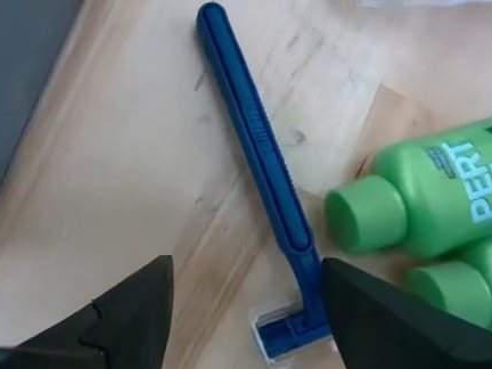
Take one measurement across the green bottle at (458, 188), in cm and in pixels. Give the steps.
Actual span ≈ 3.2 cm
Endpoints: (443, 132), (473, 239)
Span in the image = √((473 - 443)² + (239 - 132)²) = 111 px
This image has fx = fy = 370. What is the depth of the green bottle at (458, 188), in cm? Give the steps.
Distance from the camera = focal length × actual span / span in the image = 370 × 3.2 / 111 = 10.7 cm
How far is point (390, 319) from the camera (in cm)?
7.2
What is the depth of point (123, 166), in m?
0.12
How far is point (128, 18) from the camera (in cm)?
12.0
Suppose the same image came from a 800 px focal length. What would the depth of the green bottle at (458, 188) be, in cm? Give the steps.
Distance from the camera = focal length × actual span / span in the image = 800 × 3.2 / 111 = 23.1 cm
